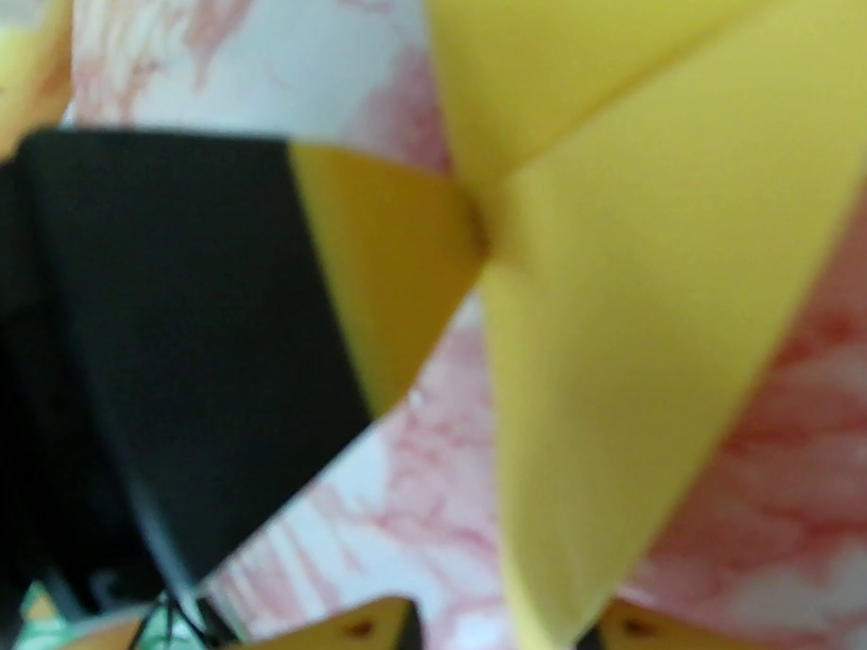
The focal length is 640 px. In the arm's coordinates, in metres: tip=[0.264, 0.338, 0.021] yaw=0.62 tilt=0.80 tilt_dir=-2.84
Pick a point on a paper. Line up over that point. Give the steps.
Paper: at (667, 287)
Where the gripper would land: (581, 590)
Gap right in the picture ≈ 0.012 m
Gap up in the picture ≈ 0.054 m
Picture right, in the arm's axes = (cos(yaw), sin(yaw)) = (cos(0.62), sin(0.62)) = (0.814, 0.581)
Picture up, in the arm's axes = (-sin(yaw), cos(yaw)) = (-0.581, 0.814)
Move = gap right × picture right + gap up × picture up = 0.012 × (0.814, 0.581) + 0.054 × (-0.581, 0.814) = (-0.022, 0.051) m
Target = tip + move = (0.264, 0.338) + (-0.022, 0.051) = (0.242, 0.389) m
Distance to move = √((-0.022)² + 0.051²) = 0.056 m
Lined up before moving (within 0.02 m)? 0.056 ≥ 0.02, so no
